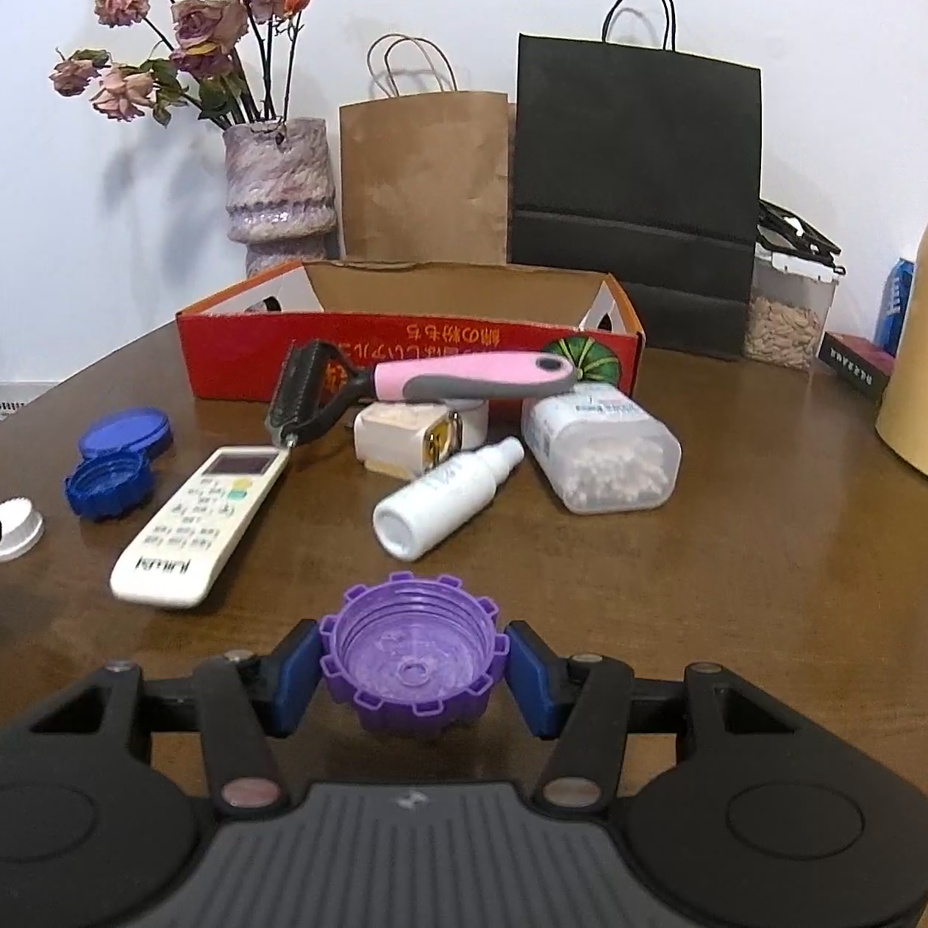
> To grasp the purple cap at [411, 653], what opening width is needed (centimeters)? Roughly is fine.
around 4 cm
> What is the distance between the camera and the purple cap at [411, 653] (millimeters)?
around 136 mm
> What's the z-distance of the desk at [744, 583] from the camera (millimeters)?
around 223 mm
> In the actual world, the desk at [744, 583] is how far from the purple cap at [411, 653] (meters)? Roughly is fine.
around 0.18 m
